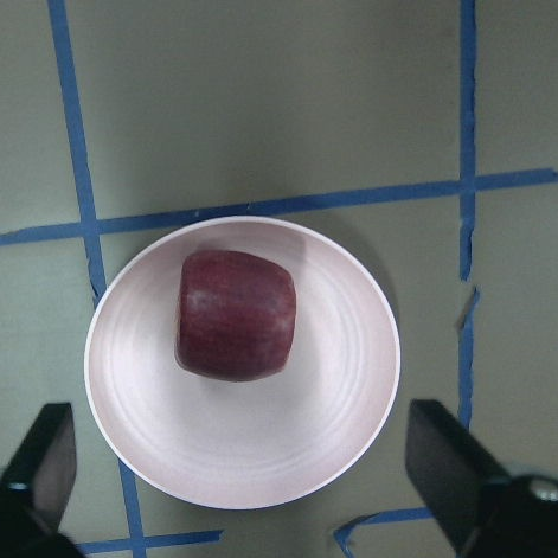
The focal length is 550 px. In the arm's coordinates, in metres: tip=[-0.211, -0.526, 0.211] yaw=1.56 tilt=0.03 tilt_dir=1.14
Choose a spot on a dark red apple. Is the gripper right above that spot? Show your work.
Dark red apple: pixel (235, 332)
Going straight down, the gripper lands at: (219, 301)
Error right in the image ~ 0.008 m
Error up in the image ~ -0.016 m
Image right, in the arm's axes = (cos(yaw), sin(yaw)) = (cos(1.56), sin(1.56)) = (0.011, 1.000)
Image up, in the arm's axes = (-sin(yaw), cos(yaw)) = (-1.000, 0.011)
Move = error right * image right + error up * image up = 0.008 * (0.011, 1.000) + (-0.016) * (-1.000, 0.011) = (0.016, 0.008) m
Goal = tip + move = (-0.211, -0.526) + (0.016, 0.008) = (-0.195, -0.518) m
Distance to move = sqrt(0.016**2 + 0.008**2) = 0.018 m
Lined up (within 0.02 m)? 0.018 < 0.02, so yes
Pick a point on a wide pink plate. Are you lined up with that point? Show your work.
Wide pink plate: pixel (262, 443)
Going straight down, the gripper lands at: (219, 301)
Error right in the image ~ 0.031 m
Error up in the image ~ -0.121 m
Image right, in the arm's axes = (cos(yaw), sin(yaw)) = (cos(1.56), sin(1.56)) = (0.011, 1.000)
Image up, in the arm's axes = (-sin(yaw), cos(yaw)) = (-1.000, 0.011)
Move = error right * image right + error up * image up = 0.031 * (0.011, 1.000) + (-0.121) * (-1.000, 0.011) = (0.121, 0.030) m
Goal = tip + move = (-0.211, -0.526) + (0.121, 0.030) = (-0.090, -0.496) m
Distance to move = sqrt(0.121**2 + 0.030**2) = 0.125 m
Lined up (within 0.02 m)? 0.125 >= 0.02, so no
